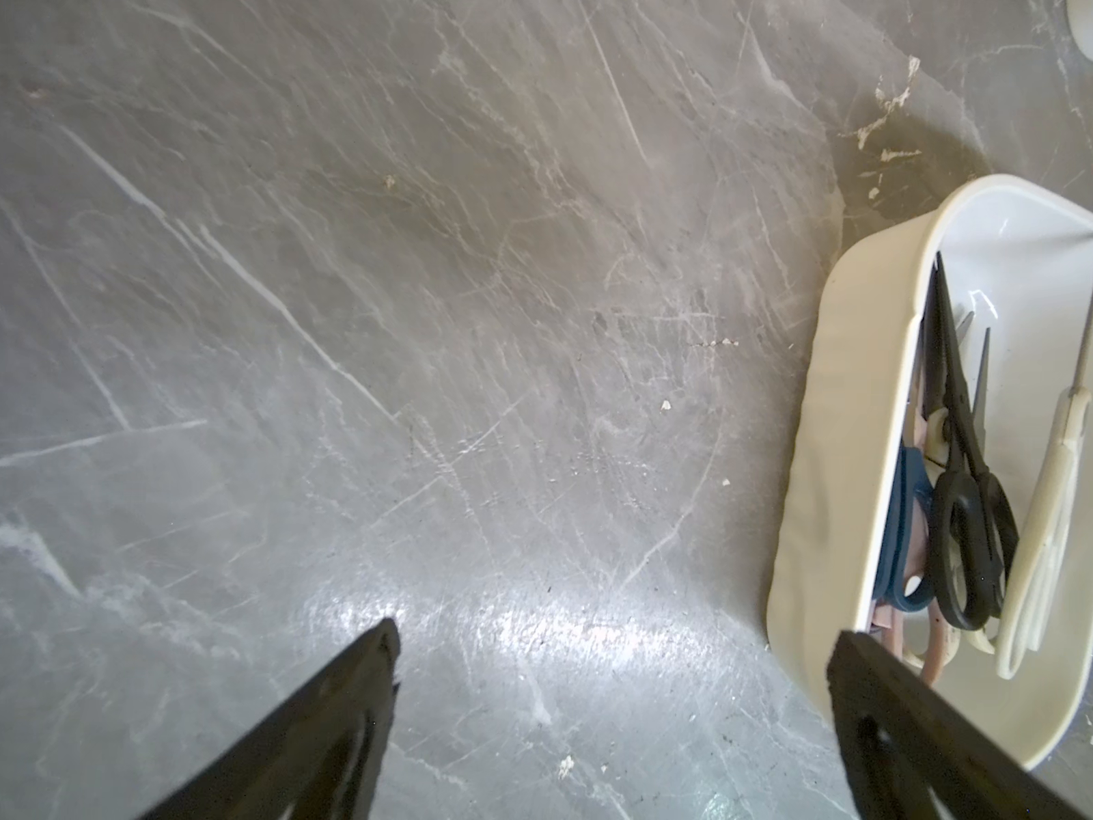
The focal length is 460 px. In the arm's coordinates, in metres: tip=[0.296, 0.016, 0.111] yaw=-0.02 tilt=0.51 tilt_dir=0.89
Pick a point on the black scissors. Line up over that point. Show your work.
Black scissors: at (971, 525)
Where the gripper would land: (526, 507)
Error right in the picture ≈ 0.218 m
Error up in the picture ≈ -0.019 m
Picture right, in the arm's axes = (cos(yaw), sin(yaw)) = (cos(-0.02), sin(-0.02)) = (1.000, -0.020)
Picture up, in the arm's axes = (-sin(yaw), cos(yaw)) = (0.020, 1.000)
Move = error right × picture right + error up × picture up = 0.218 × (1.000, -0.020) + (-0.019) × (0.020, 1.000) = (0.218, -0.023) m
Target = tip + move = (0.296, 0.016) + (0.218, -0.023) = (0.514, -0.007) m
Length of the move = √(0.218² + (-0.023)²) = 0.219 m
Lined up to begin with (within 0.02 m)? 0.219 ≥ 0.02, so no
